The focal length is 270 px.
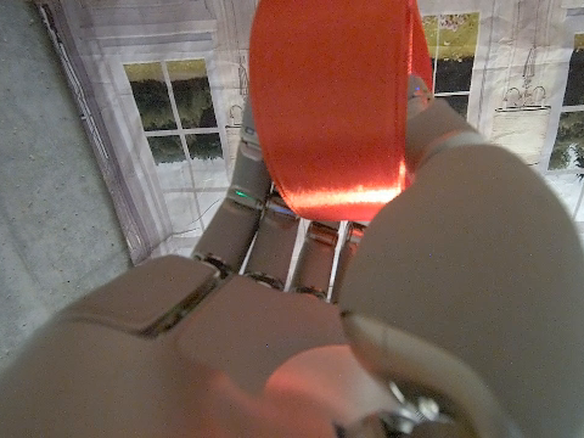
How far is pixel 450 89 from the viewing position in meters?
0.52

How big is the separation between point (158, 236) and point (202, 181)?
0.651 feet

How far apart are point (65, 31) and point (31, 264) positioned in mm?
424

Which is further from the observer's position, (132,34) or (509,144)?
(132,34)

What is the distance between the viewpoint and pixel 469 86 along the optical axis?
511 mm

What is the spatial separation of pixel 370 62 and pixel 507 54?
628 mm

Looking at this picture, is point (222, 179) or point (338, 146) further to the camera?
point (222, 179)

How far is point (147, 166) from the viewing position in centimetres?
69.1

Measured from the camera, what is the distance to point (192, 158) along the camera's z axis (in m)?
0.67

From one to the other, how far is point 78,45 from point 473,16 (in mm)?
767

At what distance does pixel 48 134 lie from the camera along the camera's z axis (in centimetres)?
65.0

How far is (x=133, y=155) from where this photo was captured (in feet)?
2.25

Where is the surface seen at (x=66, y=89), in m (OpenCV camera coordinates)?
(-0.471, -0.253, 0.664)

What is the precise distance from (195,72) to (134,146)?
0.22 meters

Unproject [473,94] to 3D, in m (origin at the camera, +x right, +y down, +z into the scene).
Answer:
(0.374, -0.237, 0.513)

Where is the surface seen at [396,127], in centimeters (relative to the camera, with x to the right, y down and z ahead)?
(2.9, -2.4, 7.3)

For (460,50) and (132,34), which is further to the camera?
(132,34)

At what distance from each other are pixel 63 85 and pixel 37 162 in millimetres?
163

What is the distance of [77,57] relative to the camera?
0.62m

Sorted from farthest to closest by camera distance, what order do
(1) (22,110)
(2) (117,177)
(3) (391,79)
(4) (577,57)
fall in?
(2) (117,177)
(1) (22,110)
(4) (577,57)
(3) (391,79)

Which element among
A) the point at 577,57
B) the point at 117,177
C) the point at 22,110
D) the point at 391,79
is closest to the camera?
the point at 391,79

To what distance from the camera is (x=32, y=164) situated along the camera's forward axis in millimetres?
617

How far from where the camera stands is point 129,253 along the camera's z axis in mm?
801
